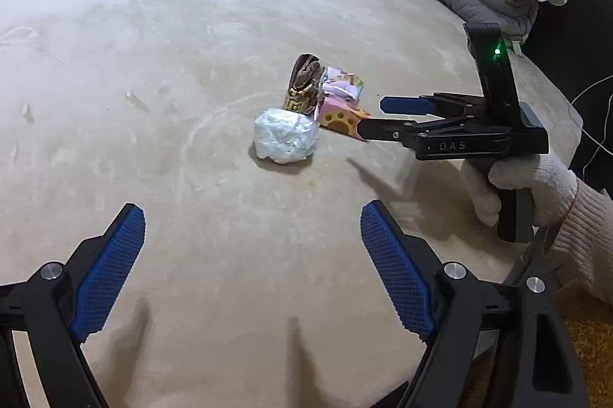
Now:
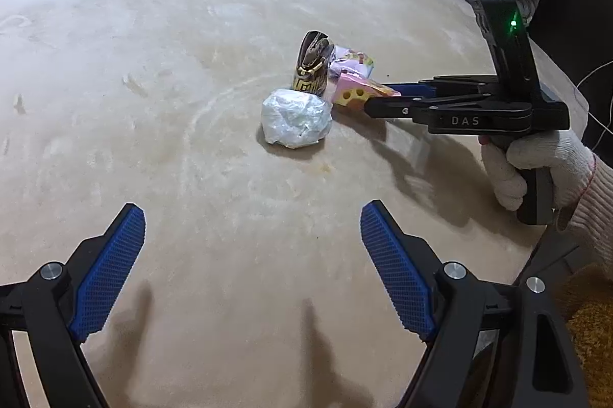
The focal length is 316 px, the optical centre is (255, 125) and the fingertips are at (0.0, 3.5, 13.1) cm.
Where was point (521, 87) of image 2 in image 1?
[502, 112]
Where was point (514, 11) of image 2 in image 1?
[498, 40]
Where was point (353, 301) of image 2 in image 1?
[333, 307]
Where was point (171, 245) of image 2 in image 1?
[166, 250]
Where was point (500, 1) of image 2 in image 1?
[486, 30]
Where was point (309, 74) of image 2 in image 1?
[299, 95]
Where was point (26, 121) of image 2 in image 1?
[33, 130]
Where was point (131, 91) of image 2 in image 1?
[133, 106]
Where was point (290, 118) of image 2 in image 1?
[279, 135]
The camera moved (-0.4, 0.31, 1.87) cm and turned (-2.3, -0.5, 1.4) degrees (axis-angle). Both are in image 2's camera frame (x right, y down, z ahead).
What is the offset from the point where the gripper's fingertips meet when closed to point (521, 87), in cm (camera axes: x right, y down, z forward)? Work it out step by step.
Match in image 1: (502, 112)
Lens distortion: too large to triangulate
Depth ≈ 16.8 cm
Right of the camera ≈ 19.4 cm
Down from the camera ≈ -2.8 cm
From the fingertips = (right, down, depth) - fingertips = (19.4, -2.8, 16.8) - (0.0, 3.5, 13.1) = (19.4, -6.3, 3.7) cm
Between the fingers? no
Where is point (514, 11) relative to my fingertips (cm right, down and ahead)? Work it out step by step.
Match in image 1: (498, 40)
Lens distortion: too large to triangulate
Depth ≈ 15.4 cm
Right of the camera ≈ 18.0 cm
Down from the camera ≈ -7.9 cm
From the fingertips = (right, down, depth) - fingertips = (18.0, -7.9, 15.4) - (0.0, 3.5, 13.1) = (18.0, -11.4, 2.3) cm
Between the fingers? no
